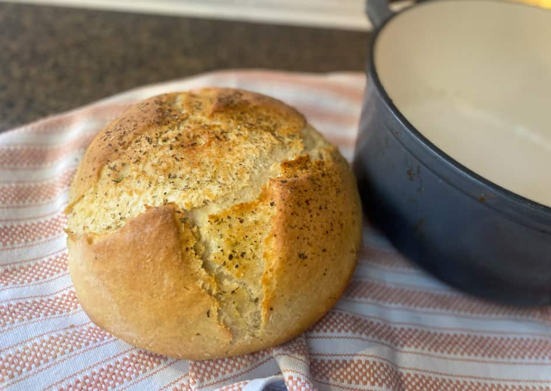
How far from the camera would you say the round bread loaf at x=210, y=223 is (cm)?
approximately 47.0 cm

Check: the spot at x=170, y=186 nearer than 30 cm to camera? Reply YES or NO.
NO

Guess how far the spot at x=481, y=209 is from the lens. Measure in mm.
approximately 489 mm

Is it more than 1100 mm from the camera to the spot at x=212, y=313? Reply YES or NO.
NO

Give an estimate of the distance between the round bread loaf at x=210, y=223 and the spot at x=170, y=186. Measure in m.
approximately 0.039 m

